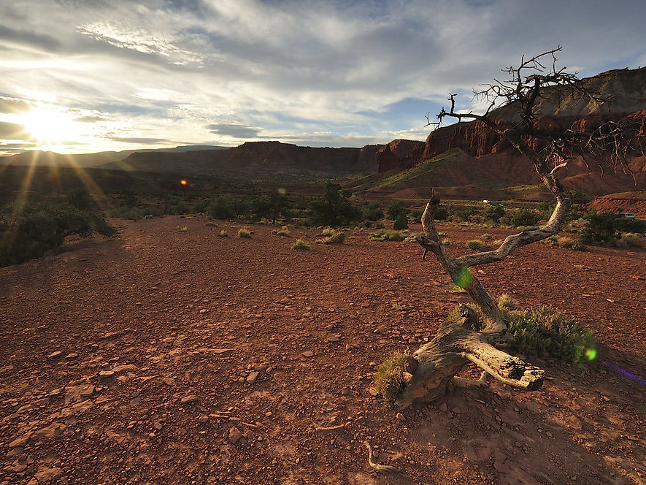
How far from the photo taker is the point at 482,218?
27.2 metres

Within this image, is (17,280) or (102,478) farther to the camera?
(17,280)

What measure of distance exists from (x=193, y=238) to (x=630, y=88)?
11074 centimetres

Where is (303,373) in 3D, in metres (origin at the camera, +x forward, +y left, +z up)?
(4.40, 0.29, -1.89)

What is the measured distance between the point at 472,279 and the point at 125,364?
533cm

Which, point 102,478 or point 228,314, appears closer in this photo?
point 102,478

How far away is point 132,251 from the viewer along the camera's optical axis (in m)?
11.7

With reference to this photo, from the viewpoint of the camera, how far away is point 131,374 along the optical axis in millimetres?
4302

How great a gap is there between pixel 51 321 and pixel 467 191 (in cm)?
7041

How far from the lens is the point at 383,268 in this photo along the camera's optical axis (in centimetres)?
963

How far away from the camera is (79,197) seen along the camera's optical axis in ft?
90.1

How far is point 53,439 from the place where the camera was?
3178 millimetres

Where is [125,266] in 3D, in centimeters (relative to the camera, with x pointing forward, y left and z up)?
(965, 646, -78)

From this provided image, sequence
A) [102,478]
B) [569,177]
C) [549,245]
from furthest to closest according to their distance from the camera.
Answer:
[569,177] > [549,245] > [102,478]

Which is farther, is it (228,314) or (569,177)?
(569,177)

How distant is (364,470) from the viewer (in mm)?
2985

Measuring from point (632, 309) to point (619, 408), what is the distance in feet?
13.1

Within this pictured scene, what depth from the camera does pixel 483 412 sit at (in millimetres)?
3627

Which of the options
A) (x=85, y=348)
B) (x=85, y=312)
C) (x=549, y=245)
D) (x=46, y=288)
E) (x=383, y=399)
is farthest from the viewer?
(x=549, y=245)

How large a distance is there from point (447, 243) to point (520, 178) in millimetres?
72471

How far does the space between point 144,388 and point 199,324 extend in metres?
1.88

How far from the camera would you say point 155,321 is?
5978 mm

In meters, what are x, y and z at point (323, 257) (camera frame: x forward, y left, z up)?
(11.18, 0.00, -0.55)
